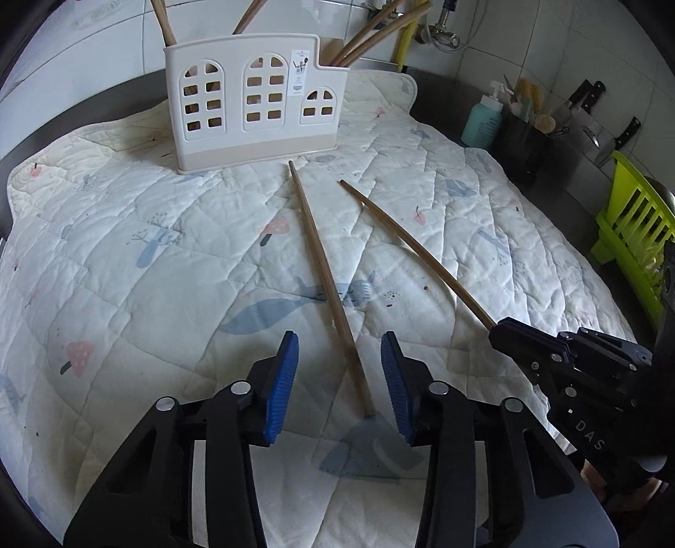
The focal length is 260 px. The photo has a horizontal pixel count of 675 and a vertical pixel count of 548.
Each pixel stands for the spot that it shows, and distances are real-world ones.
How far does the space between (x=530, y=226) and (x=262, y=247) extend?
12.08 inches

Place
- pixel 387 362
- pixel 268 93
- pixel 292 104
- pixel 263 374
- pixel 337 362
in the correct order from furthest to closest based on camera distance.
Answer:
pixel 292 104 → pixel 268 93 → pixel 337 362 → pixel 387 362 → pixel 263 374

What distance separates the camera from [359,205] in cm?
22.5

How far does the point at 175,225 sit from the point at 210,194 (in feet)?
0.151

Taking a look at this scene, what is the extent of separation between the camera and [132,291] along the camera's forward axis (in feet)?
0.445

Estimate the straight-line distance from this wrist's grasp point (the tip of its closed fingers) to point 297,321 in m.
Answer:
0.029

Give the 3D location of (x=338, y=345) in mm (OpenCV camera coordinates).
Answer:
(-1, 40, 139)

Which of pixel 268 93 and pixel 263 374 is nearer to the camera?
pixel 263 374

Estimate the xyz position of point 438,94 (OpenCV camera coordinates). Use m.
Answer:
(0.225, -0.406, 0.461)

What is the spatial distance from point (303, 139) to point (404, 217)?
0.146m

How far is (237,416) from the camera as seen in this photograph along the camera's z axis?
63 millimetres

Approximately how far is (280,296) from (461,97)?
624 mm

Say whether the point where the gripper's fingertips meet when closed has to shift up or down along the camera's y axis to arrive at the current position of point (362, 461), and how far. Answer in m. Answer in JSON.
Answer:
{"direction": "down", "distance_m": 0.056}

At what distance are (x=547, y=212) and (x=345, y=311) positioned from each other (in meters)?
0.404

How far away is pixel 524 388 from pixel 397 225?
0.527ft

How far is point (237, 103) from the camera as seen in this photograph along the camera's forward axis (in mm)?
198

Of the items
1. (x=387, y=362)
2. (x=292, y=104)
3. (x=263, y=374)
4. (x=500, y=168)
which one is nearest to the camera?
(x=263, y=374)

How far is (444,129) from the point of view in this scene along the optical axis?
48.2 centimetres

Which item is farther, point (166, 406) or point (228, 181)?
point (228, 181)

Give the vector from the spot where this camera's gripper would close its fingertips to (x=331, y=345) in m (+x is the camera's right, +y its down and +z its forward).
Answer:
(-0.004, 0.005, 0.008)

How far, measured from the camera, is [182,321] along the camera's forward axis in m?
0.132

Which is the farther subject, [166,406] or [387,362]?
[387,362]

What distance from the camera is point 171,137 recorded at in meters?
0.284

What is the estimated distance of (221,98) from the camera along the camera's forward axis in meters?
0.186

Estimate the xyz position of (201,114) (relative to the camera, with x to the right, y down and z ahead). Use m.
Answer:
(-0.133, -0.151, 0.190)

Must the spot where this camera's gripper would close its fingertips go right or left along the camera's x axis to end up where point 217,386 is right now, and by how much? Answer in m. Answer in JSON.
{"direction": "left", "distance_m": 0.063}

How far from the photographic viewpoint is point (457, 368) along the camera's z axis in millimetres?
138
